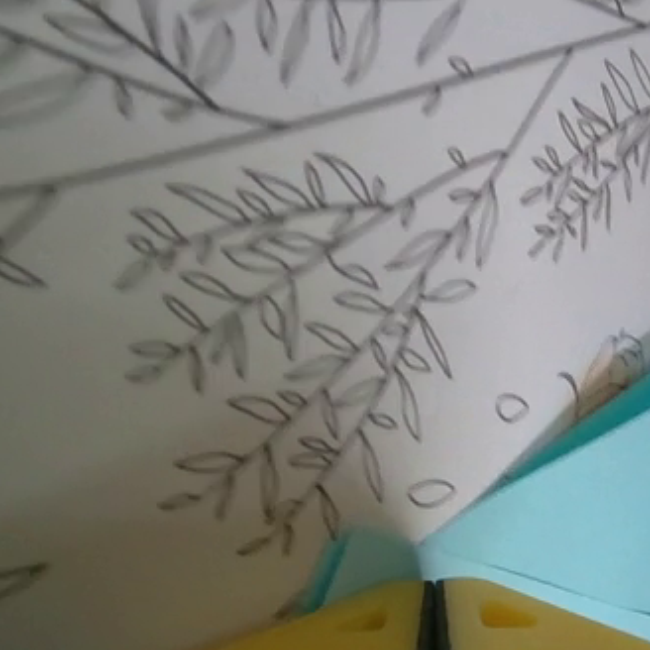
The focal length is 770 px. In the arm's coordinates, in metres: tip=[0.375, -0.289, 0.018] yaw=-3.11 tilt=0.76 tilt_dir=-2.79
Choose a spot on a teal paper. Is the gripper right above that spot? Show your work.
Teal paper: at (597, 530)
Spot straight below the gripper: (419, 602)
Offset right in the image ≈ 0.034 m
Offset up in the image ≈ -0.002 m
Image right, in the arm's axes = (cos(yaw), sin(yaw)) = (cos(-3.11), sin(-3.11)) = (-1.000, -0.032)
Image up, in the arm's axes = (-sin(yaw), cos(yaw)) = (0.032, -1.000)
Move = offset right × image right + offset up × image up = 0.034 × (-1.000, -0.032) + (-0.002) × (0.032, -1.000) = (-0.034, 0.001) m
Goal = tip + move = (0.375, -0.289) + (-0.034, 0.001) = (0.341, -0.288) m
Length of the move = √((-0.034)² + 0.001²) = 0.034 m
Lined up (within 0.02 m)? 0.034 ≥ 0.02, so no
